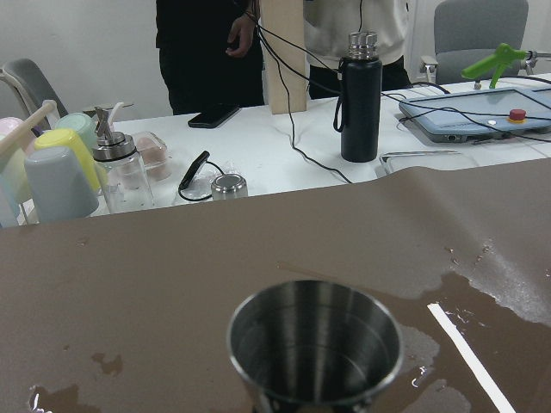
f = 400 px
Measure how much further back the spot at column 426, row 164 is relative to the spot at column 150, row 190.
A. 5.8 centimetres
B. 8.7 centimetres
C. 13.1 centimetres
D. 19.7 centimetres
C. 13.1 centimetres
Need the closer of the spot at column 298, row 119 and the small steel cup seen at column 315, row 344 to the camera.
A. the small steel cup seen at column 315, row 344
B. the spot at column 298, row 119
A. the small steel cup seen at column 315, row 344
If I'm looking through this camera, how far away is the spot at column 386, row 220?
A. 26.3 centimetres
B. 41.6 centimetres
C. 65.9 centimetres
B. 41.6 centimetres
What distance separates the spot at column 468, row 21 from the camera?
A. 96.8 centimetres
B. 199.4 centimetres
B. 199.4 centimetres
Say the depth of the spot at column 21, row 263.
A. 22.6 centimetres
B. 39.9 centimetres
B. 39.9 centimetres
